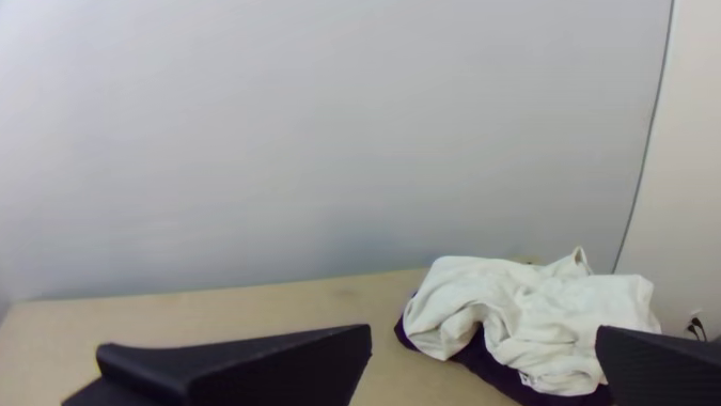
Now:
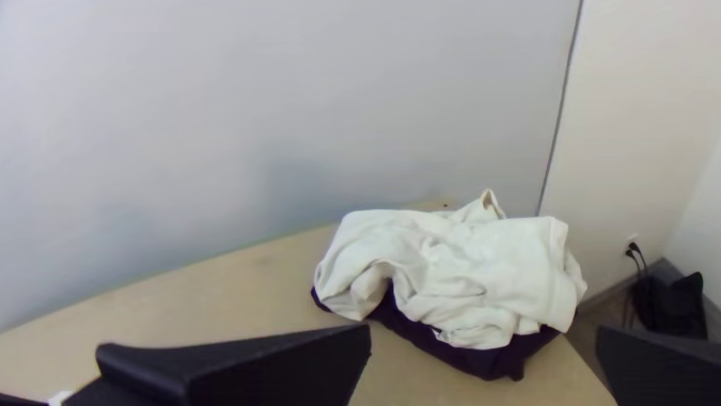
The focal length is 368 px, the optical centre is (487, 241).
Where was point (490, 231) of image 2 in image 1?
[581, 284]
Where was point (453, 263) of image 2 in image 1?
[547, 311]
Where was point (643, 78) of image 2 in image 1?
[715, 151]
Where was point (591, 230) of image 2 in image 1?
[661, 301]
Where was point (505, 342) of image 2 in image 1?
[591, 390]
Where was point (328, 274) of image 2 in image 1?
[419, 310]
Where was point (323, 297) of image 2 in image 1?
[409, 333]
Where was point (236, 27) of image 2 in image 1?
[345, 63]
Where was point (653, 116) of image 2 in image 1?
out of view
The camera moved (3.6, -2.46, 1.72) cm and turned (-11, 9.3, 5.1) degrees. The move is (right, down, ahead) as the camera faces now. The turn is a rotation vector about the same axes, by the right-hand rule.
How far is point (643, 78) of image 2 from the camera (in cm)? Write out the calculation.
Match in image 1: (715, 151)
Lens distortion: too large to triangulate
Depth by eye ≈ 78.3 cm
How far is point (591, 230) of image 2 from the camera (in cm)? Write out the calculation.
Match in image 1: (661, 301)
Lens distortion: too large to triangulate
Depth by eye ≈ 109.9 cm
